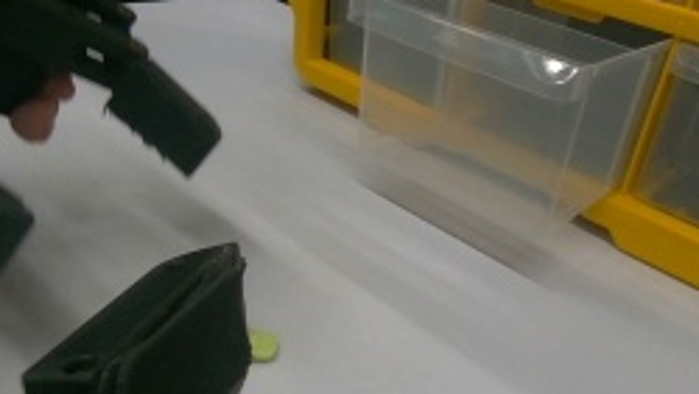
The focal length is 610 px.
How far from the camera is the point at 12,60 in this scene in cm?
22.1

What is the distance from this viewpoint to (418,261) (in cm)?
27.9

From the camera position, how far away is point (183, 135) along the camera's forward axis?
240 mm

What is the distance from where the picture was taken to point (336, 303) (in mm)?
249

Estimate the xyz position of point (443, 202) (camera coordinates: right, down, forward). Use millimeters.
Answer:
(47, 3, 297)

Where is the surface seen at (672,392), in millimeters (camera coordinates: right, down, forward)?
(123, 75, 212)

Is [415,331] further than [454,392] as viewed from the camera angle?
Yes

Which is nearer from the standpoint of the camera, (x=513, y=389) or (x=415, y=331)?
(x=513, y=389)

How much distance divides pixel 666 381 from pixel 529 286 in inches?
2.82

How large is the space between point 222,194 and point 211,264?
23.3 centimetres

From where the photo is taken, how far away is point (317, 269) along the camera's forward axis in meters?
0.269

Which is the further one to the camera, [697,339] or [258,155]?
[258,155]

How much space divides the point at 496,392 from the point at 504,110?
0.112 metres

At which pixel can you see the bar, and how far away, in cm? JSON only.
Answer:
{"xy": [264, 345], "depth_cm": 22.1}

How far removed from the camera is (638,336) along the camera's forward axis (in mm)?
240

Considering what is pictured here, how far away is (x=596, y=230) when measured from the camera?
1.033ft

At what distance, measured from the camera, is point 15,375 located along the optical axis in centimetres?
20.8

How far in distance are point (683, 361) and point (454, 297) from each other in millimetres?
98
